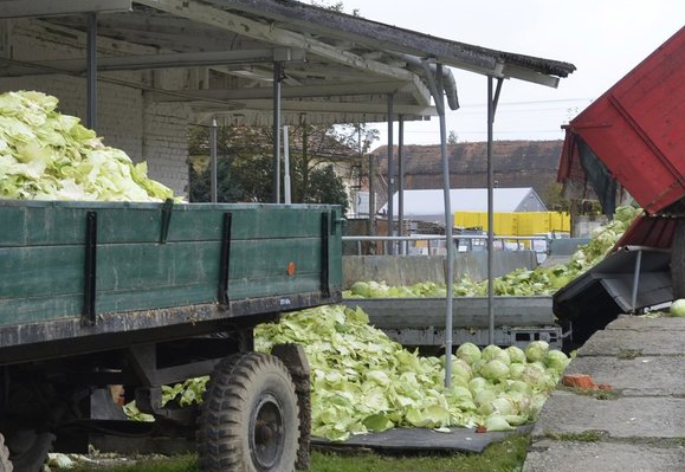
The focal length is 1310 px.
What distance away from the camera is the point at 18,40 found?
15.2m

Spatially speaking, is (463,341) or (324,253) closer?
(324,253)

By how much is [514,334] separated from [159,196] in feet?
26.3

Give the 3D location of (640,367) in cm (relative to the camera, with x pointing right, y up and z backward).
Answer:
(237, -104, -1050)

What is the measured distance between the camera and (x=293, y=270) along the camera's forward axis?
7.71m

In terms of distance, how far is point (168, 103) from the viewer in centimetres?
1932

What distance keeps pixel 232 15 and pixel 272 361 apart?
5723mm

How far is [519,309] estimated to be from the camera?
14304mm

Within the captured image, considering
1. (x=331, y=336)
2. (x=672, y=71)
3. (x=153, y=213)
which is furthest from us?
(x=672, y=71)

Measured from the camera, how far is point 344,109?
21687mm

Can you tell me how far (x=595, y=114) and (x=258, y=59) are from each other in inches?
141

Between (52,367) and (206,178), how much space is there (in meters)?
34.1

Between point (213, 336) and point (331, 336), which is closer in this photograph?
point (213, 336)

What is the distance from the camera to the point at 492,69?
39.1ft

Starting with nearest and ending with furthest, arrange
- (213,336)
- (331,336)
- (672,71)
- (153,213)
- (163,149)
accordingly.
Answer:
(153,213)
(213,336)
(331,336)
(672,71)
(163,149)

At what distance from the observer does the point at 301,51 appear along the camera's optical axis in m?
13.7

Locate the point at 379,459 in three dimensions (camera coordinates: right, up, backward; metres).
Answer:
(0.25, -1.51, -8.86)

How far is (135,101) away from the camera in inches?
721

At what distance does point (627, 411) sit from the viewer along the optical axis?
353 inches

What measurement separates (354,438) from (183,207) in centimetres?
338

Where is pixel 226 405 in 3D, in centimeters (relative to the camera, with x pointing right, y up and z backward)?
(-63, -91, -707)

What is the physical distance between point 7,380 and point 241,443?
4.93ft

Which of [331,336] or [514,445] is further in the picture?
[331,336]
